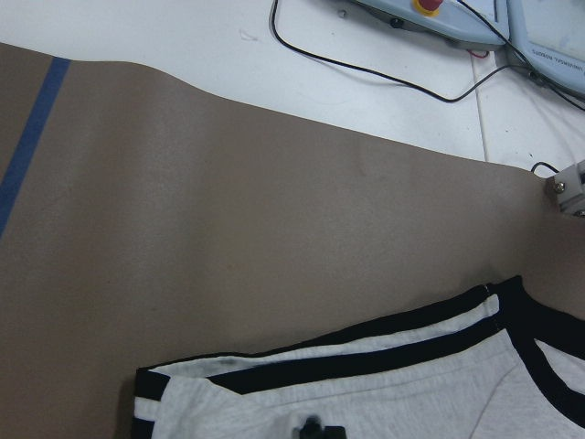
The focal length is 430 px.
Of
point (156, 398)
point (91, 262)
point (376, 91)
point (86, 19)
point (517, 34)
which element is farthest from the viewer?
point (517, 34)

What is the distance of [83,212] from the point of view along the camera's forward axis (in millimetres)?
229

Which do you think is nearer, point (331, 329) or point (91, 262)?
point (91, 262)

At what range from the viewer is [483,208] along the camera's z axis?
1.034ft

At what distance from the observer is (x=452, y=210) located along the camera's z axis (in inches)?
12.02

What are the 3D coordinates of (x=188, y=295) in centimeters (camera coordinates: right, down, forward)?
(-5.6, 4.0, 22.8)

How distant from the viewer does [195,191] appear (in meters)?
0.253

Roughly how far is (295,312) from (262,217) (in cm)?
6.0

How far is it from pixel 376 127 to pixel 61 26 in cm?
32.3

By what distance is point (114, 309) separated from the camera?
215 millimetres

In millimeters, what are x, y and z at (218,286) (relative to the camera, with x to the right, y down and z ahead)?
(-41, 36, 235)

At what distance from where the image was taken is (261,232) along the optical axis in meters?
0.255

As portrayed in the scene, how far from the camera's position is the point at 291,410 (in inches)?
8.55

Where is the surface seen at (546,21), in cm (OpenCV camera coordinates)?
(35.6, -28.1, 59.3)

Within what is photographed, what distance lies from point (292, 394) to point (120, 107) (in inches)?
7.68

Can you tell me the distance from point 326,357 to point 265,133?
146mm

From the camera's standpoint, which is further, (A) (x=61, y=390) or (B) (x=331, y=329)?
(B) (x=331, y=329)

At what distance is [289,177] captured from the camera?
0.276 meters

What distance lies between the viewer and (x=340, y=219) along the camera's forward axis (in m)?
0.275

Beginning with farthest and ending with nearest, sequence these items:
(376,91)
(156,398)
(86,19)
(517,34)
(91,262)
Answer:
(517,34) → (376,91) → (86,19) → (91,262) → (156,398)

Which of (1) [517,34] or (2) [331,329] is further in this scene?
(1) [517,34]

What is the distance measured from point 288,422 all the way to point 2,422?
128 millimetres

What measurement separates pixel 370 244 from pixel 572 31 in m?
0.560
